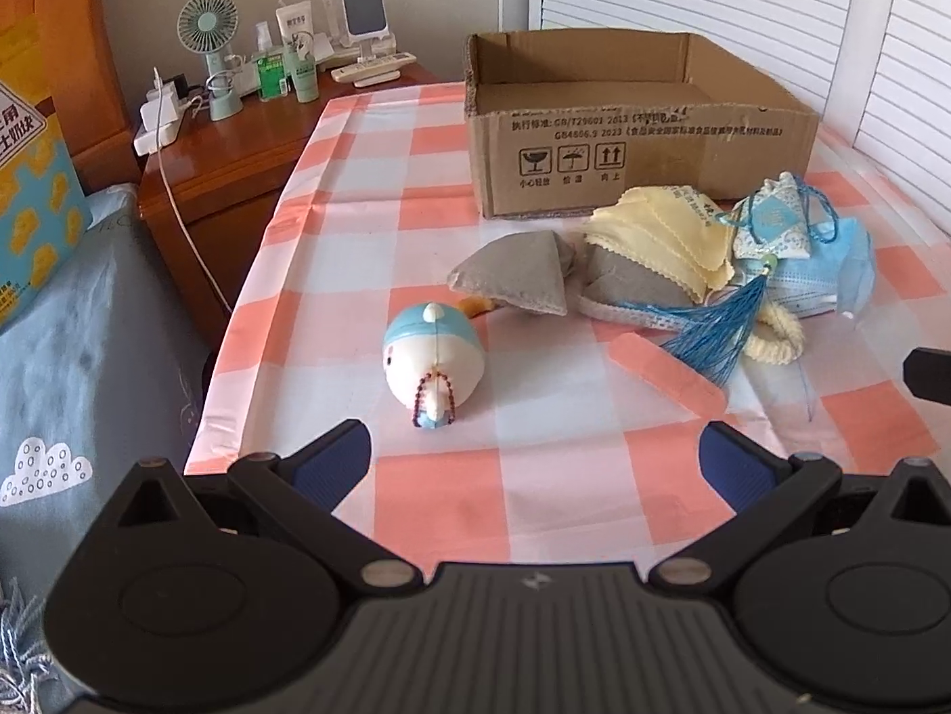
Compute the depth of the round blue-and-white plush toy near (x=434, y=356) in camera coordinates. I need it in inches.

7.8 inches

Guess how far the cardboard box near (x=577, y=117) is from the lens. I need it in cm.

28.6 centimetres

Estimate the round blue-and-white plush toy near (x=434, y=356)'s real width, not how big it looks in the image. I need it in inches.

1.7 inches

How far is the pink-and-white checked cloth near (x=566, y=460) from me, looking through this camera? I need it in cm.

20.7 centimetres

